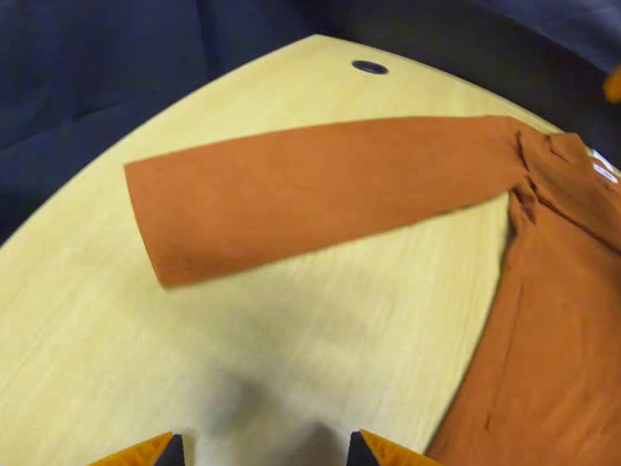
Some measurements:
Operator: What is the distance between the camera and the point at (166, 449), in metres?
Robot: Around 0.104 metres.
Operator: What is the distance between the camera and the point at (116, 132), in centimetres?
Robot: Around 57.3 centimetres.
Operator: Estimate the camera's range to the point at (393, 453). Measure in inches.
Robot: Around 4.3 inches.
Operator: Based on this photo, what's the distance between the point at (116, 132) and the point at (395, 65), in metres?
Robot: About 0.506 metres apart.
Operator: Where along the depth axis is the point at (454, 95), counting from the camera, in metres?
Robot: It's roughly 0.476 metres from the lens.
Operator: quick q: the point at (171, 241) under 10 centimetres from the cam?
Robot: no
